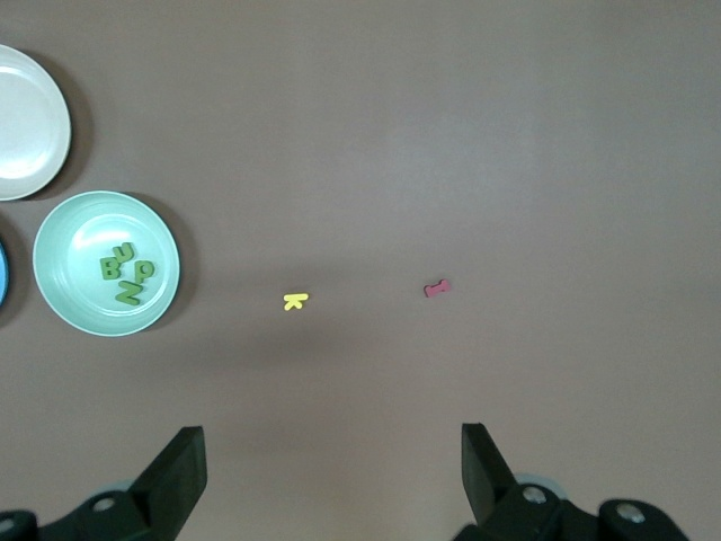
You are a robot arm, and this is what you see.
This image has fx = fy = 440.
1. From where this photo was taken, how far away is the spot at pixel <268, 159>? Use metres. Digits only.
0.590
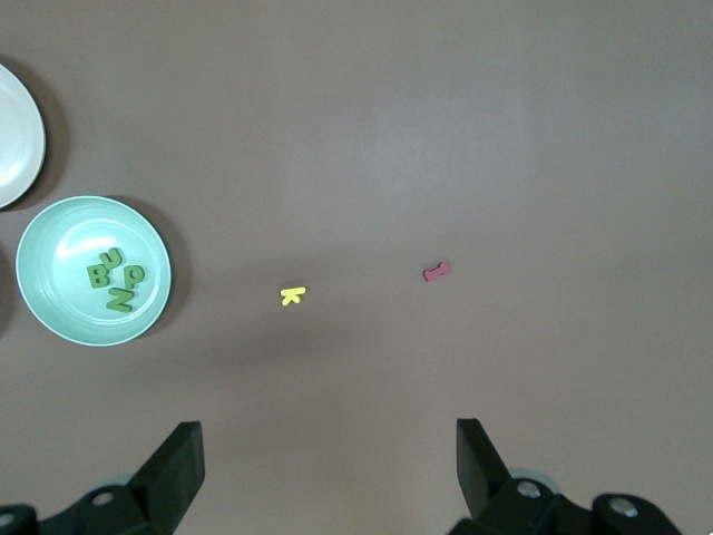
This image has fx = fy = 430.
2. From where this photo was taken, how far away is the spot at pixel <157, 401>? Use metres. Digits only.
0.613
